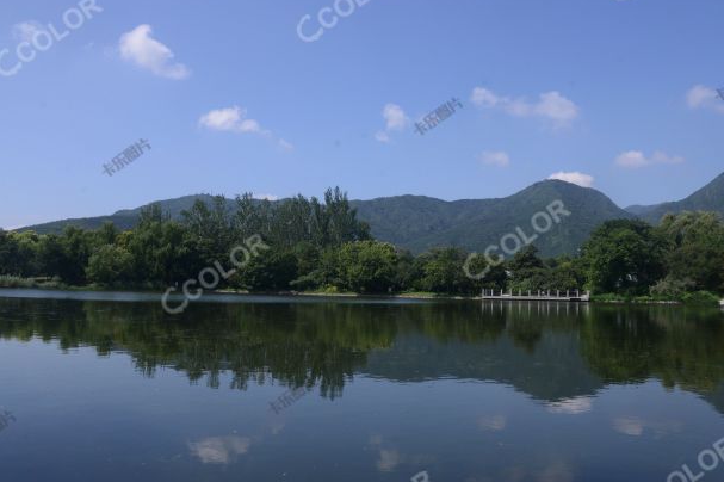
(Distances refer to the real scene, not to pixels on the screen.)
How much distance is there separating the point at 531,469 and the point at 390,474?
6.80 feet

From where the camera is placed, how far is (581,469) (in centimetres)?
883

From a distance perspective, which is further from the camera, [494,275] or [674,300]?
[494,275]

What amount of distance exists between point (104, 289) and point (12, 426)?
69668mm

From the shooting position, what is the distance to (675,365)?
1834 cm

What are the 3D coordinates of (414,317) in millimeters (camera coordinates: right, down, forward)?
(3236, 4729, 37504)

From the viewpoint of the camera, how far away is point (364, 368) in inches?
692

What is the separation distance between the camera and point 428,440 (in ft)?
33.7

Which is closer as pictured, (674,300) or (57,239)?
(674,300)

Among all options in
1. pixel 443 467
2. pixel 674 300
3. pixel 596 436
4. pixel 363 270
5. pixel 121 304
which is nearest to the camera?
pixel 443 467

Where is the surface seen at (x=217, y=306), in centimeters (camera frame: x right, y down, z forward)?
(-1047, 476, 4549)

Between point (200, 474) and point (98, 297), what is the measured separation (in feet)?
169

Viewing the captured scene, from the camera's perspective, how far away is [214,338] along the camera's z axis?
23.9 metres

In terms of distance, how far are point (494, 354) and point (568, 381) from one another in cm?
499

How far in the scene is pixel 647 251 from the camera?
6824 cm

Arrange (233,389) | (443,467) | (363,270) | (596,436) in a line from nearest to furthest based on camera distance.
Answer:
(443,467)
(596,436)
(233,389)
(363,270)

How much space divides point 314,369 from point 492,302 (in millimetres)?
52034

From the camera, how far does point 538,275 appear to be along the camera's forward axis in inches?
2978

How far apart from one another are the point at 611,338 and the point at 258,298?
41.2 metres

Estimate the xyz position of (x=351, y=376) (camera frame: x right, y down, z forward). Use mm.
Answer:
(-274, 3592, 16277)

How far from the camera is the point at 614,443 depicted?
1015 centimetres

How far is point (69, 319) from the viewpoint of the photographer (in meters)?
32.0

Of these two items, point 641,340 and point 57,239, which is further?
point 57,239
